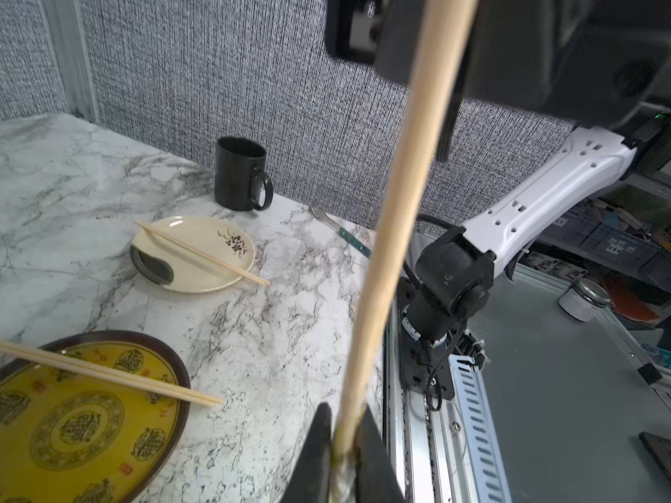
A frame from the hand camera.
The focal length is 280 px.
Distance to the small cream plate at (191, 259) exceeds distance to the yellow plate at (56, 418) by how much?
159 mm
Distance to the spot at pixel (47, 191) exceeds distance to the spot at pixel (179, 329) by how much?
86 mm
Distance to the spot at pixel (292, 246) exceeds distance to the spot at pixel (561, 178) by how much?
158 mm
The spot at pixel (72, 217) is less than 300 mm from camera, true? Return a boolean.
false
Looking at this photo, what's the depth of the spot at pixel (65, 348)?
244 mm
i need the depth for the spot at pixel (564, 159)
323 mm
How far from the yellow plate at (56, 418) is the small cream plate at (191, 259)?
195 mm
